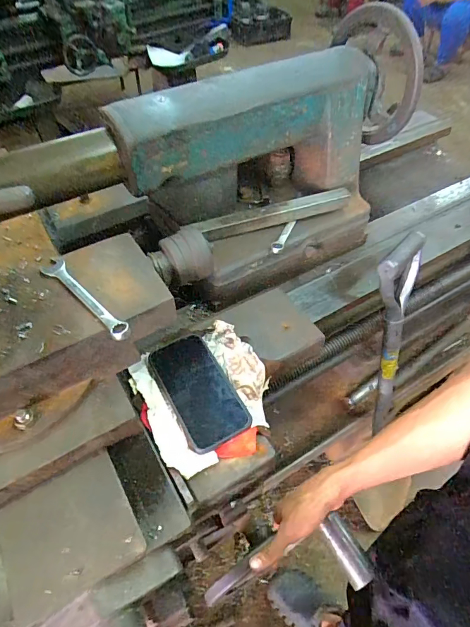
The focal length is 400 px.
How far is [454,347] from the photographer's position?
1.156 metres

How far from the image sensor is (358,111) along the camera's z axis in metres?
0.679

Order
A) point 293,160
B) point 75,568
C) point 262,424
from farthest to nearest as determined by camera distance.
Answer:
point 293,160, point 262,424, point 75,568

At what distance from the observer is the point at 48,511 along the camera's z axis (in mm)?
436

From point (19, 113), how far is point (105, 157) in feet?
7.107

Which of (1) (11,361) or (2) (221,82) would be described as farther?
(2) (221,82)

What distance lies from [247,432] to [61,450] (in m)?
0.216

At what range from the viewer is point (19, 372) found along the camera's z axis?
0.407 metres

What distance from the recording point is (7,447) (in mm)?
435

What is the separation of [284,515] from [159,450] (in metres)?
0.170

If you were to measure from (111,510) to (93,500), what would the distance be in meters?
0.024

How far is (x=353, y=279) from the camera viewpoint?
0.735m

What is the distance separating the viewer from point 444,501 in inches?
16.85

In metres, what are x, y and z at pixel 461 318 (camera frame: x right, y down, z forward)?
(0.674, 0.016, 1.198)

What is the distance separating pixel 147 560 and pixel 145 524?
0.109 feet

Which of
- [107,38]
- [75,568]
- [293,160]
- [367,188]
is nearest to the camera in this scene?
[75,568]

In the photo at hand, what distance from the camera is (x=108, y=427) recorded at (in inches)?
17.97

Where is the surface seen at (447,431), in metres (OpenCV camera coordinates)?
(0.227, 0.126, 0.432)

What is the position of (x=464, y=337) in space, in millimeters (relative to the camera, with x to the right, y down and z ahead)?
(667, 71, 1176)

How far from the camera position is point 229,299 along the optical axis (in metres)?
0.682

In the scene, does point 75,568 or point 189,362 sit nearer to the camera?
point 75,568

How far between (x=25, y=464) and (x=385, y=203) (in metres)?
0.962

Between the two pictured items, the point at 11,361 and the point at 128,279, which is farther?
the point at 128,279
